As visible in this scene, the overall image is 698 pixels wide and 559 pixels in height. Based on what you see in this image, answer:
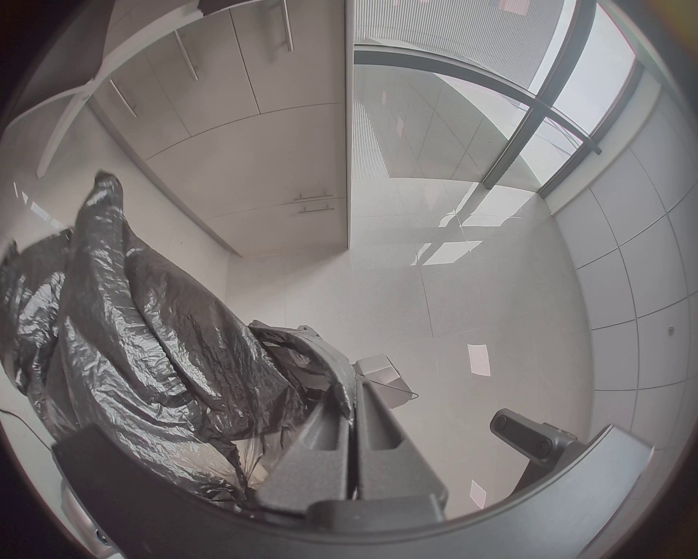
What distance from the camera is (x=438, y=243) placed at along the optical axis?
3.676ft

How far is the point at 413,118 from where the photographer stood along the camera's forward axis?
2.713 feet

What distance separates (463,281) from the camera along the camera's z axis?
3.407 ft

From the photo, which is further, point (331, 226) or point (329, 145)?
point (331, 226)

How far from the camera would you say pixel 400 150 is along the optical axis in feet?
3.517

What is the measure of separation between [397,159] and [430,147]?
9.40 inches

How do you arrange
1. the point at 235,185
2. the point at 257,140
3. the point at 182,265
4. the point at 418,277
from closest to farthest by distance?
the point at 257,140
the point at 235,185
the point at 182,265
the point at 418,277

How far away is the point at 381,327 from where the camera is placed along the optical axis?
3.171ft

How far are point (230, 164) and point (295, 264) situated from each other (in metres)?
0.667

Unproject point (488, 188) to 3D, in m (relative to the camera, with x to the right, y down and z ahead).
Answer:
(1.216, -0.791, 1.300)

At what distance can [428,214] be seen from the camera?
1.195 meters

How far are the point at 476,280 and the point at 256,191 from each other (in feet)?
4.120

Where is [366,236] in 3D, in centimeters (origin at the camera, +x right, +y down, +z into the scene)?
(11.4, -26.8, 114.1)

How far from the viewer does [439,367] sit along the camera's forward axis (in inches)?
35.03

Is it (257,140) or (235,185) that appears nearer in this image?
(257,140)

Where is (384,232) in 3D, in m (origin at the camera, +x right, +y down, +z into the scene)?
(0.227, -0.295, 1.148)

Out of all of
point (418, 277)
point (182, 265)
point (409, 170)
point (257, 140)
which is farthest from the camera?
point (409, 170)

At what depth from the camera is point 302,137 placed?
0.452 meters

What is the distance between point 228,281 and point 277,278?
13.36 inches

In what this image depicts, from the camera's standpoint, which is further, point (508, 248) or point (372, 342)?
point (508, 248)

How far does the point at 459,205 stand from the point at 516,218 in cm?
57.7

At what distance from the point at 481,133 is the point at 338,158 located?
1129 mm

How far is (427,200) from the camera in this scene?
1.235 metres
